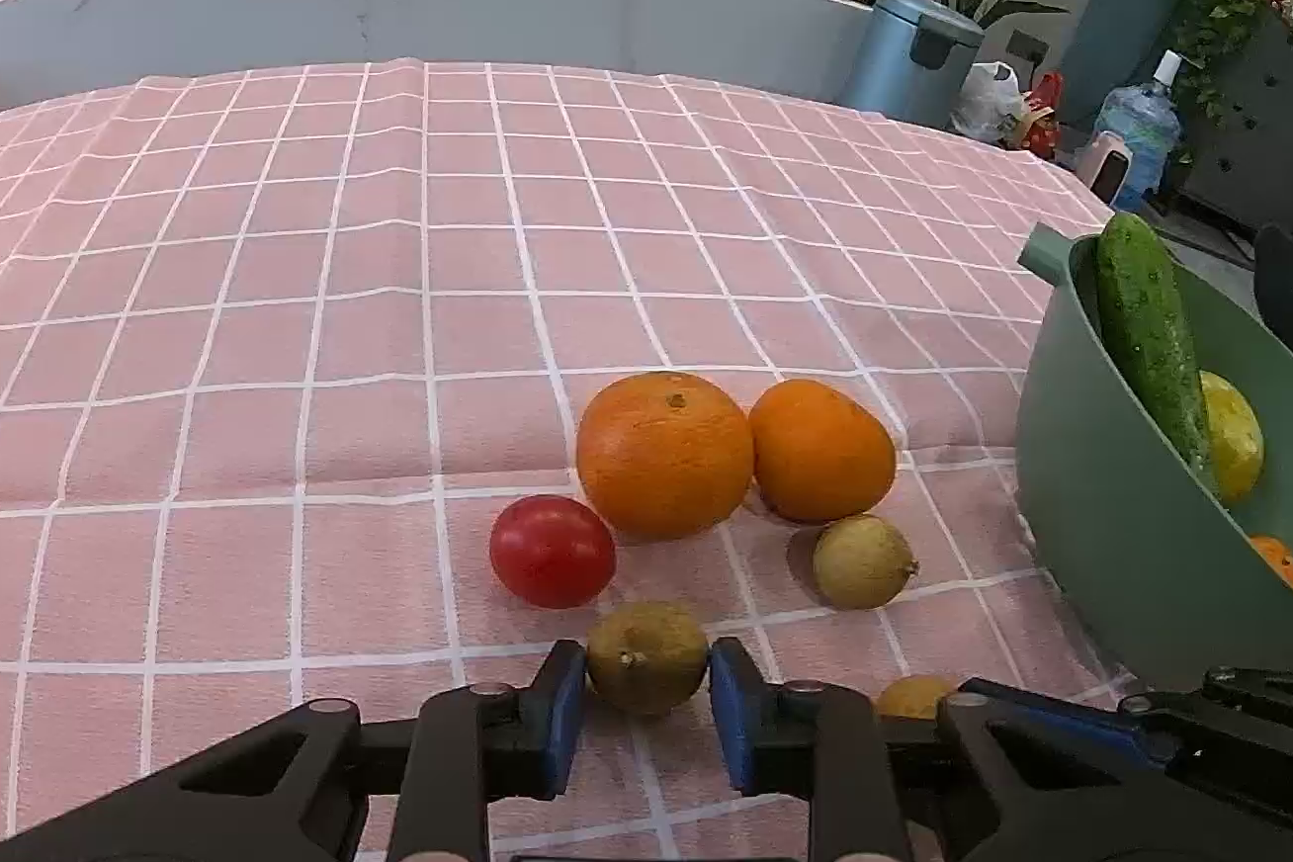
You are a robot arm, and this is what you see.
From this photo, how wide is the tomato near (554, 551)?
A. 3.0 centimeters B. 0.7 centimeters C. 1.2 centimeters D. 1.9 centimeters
A.
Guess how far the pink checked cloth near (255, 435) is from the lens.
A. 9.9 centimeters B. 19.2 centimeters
B.
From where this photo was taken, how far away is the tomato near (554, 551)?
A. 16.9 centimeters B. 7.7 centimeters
A.
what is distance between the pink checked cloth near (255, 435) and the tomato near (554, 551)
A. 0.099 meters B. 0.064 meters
A.
